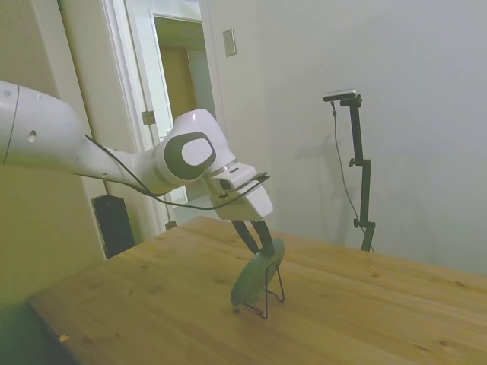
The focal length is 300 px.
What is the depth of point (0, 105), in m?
0.361
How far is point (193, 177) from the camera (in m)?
0.553
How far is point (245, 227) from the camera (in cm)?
71.2
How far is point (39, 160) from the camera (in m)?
0.406
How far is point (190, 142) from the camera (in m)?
0.547
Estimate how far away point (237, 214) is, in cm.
65.5
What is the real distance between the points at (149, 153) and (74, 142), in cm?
16.5
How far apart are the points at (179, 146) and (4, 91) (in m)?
0.249
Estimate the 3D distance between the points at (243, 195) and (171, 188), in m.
0.143
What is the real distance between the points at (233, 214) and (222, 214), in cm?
5.9
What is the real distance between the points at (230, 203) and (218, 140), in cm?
14.4
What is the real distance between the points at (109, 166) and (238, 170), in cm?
24.5
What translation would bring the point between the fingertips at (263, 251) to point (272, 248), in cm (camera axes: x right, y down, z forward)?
1.7, -1.6, -4.0
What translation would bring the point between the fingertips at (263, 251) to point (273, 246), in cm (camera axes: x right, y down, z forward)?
1.9, -1.9, -3.9
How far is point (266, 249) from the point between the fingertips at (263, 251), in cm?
4.9
